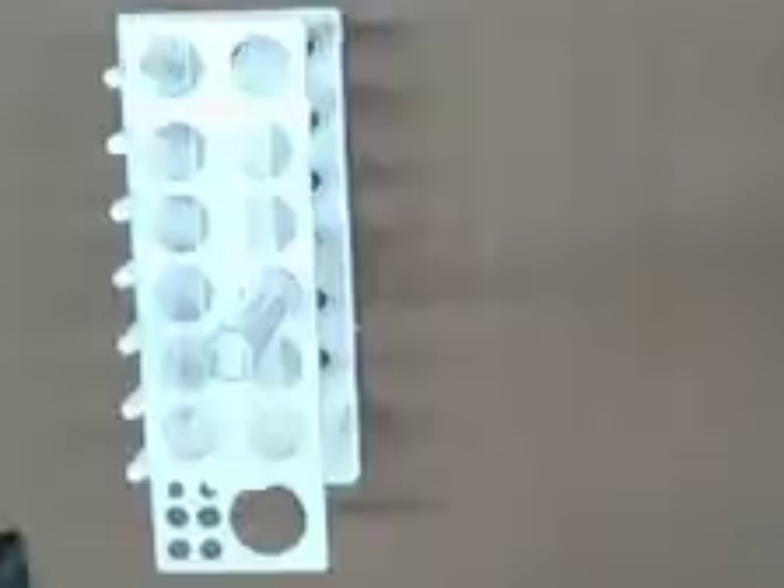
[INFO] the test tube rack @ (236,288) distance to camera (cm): 53.0
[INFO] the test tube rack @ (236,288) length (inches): 8.8
